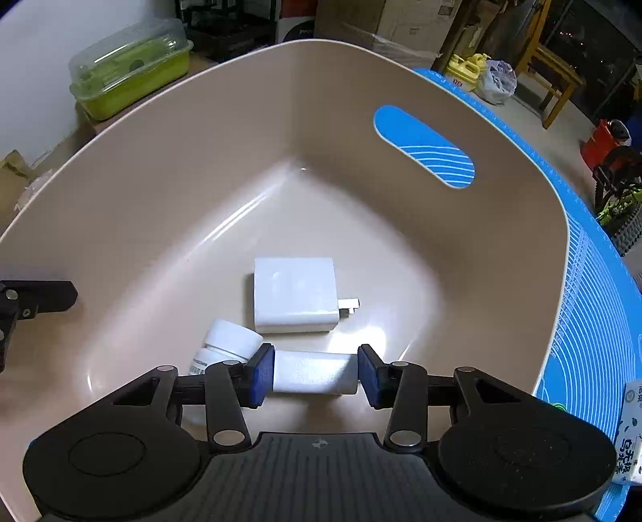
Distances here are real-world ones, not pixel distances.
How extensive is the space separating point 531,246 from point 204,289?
0.698 ft

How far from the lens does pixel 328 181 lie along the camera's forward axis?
244 millimetres

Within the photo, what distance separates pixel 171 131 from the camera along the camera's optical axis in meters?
0.132

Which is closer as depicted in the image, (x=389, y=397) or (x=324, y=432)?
(x=389, y=397)

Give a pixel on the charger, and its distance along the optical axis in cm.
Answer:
(295,295), 17.7 cm

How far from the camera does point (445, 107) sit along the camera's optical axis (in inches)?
6.01

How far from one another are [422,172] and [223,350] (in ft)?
0.583

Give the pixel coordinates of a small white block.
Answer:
(315, 372)

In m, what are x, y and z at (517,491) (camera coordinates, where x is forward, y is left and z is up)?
(0.036, -0.036, -0.038)

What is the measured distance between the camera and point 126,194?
13.4 cm

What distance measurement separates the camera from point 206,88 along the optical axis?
128mm

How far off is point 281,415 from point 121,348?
0.121m

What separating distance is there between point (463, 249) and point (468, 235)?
0.043ft

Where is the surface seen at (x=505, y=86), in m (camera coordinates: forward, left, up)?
(1.082, -0.972, 1.027)

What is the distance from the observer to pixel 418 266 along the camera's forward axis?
0.231 meters

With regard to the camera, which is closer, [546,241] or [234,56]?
[546,241]

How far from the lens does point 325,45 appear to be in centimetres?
15.0

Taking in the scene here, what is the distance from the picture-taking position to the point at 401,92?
0.162 metres

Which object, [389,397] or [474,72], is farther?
[474,72]

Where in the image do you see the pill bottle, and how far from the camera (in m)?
(229, 345), 0.157 m
